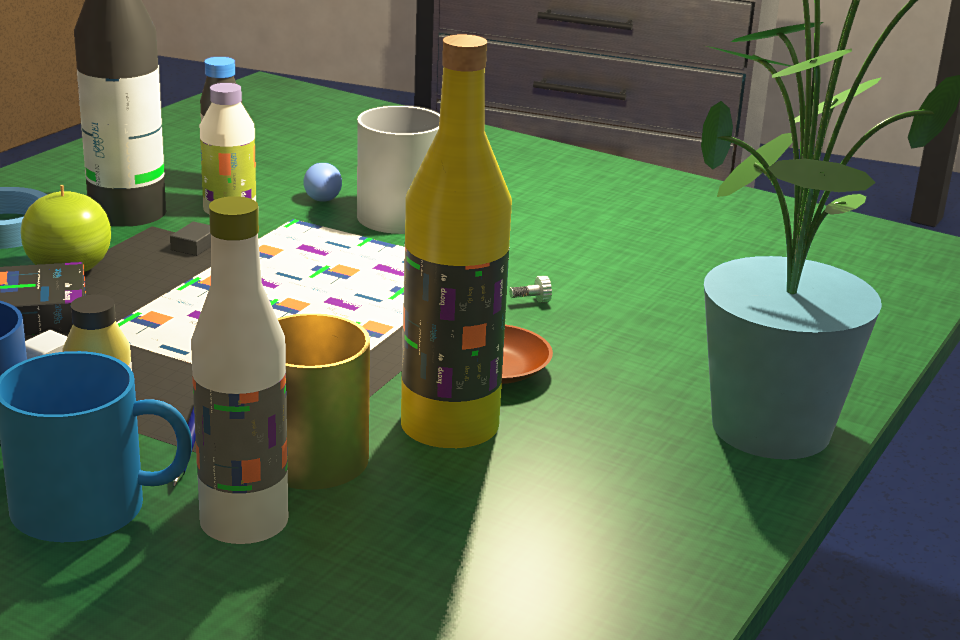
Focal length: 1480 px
I'd like the distance from the camera to the bottle seen at (x=456, y=267). Answer in m. Round it.
Answer: It's 1.0 metres away.
Check which of the surface at (x=271, y=207) and the surface at (x=794, y=406) is farther from the camera.
Answer: the surface at (x=271, y=207)
At what distance from the camera does the block seen at (x=191, y=239) appear? Answer in m. Round it.
Answer: I'd say 1.4 metres.
The block seen at (x=191, y=239) from the bottle seen at (x=456, y=267), distance? Answer in m. Round it.
Answer: It's about 0.4 metres.
Say the depth of the surface at (x=869, y=309). Answer in m. Round it.
Answer: It's 1.1 metres away.
